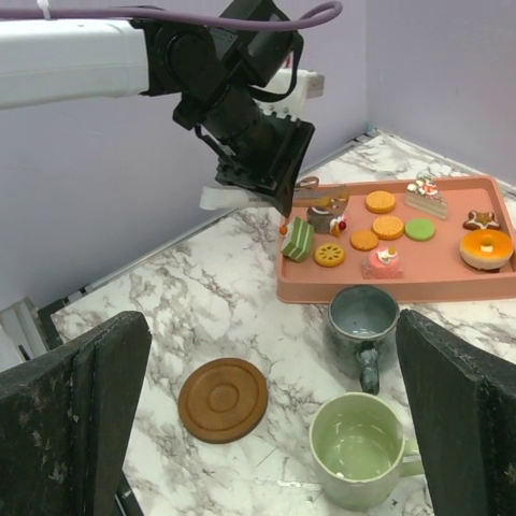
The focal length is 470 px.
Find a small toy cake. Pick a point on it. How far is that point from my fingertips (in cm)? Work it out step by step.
Where the fingertips would meet: pixel (269, 320), depth ≈ 14.9 cm
Small toy cake: pixel (380, 268), depth ≈ 62.8 cm
Ahead = object depth - fingertip depth = 62.8 - 14.9 = 47.9 cm
Right of the fingertips ≈ 13.1 cm
Down from the fingertips ≈ -1.0 cm
Total distance = √(ahead² + right² + down²) = √(47.9² + 13.1² + (-1.0)²) = 49.7 cm
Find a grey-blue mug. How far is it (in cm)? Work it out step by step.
Location: (361, 317)
Edge pixels: (358, 376), (364, 285)
Apparent size = √((364 - 358)² + (376 - 285)²) = 91 px
True size ≈ 10.5 cm
Distance = focal length × true size / apparent size = 470 × 10.5 / 91 = 54.2 cm
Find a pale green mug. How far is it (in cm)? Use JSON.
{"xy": [361, 446], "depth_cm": 48.3}
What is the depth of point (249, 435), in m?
0.533
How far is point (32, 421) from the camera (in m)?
0.082
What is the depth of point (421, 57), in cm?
80.2
